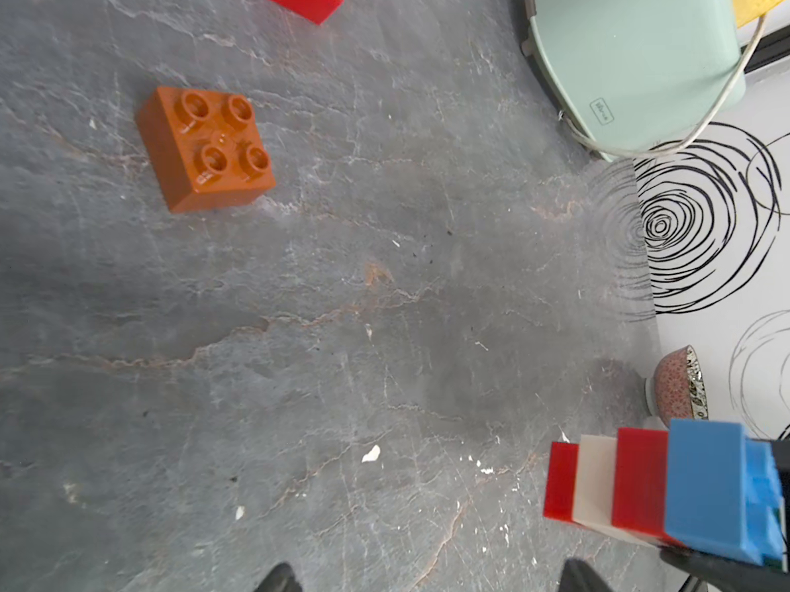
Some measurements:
Rejecting the object shown lower in the frame, which of the orange brick located at column 209, row 158 or the blue brick located at column 721, row 467 would be chosen?

the orange brick

If the orange brick located at column 209, row 158 had to be moved to sit on the centre marker, should it go right or left?

right

In photo terms, if a rope tied to the orange brick located at column 209, row 158 is pulled rightwards, does the orange brick located at column 209, row 158 move toward the centre or away from the centre?

toward the centre

If you cut the picture in two and binned the half with the blue brick located at column 721, row 467, which half, left or right, did you bin?

right

If the photo is cropped starting at the upper edge, would the blue brick located at column 721, row 467 be removed before the orange brick located at column 209, row 158?

no

